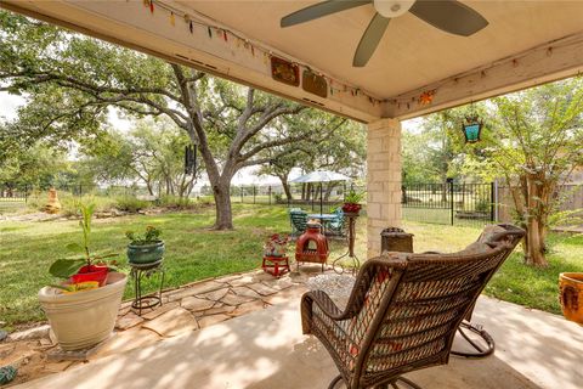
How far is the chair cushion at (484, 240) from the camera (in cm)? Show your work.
Opposite edges: (459, 251), (504, 229)
True size ≈ 34.9 cm
Apparent size = √((504 − 459)² + (251 − 229)²) = 50 px
Focal length ≈ 250 px
Depth = focal length × true size ÷ apparent size = 250 × 34.9 ÷ 50 = 174.5 cm
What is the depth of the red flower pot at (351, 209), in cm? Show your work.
Opposite edges: (342, 207), (361, 208)
True size ≈ 28.2 cm
Apparent size = √((361 − 342)² + (208 − 207)²) = 19 px
Depth = focal length × true size ÷ apparent size = 250 × 28.2 ÷ 19 = 371.1 cm
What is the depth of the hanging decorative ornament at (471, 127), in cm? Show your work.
Opposite edges: (472, 114), (472, 143)
True size ≈ 37.0 cm
Apparent size = 143 − 114 = 29 px
Depth = focal length × true size ÷ apparent size = 250 × 37.0 ÷ 29 = 319.0 cm
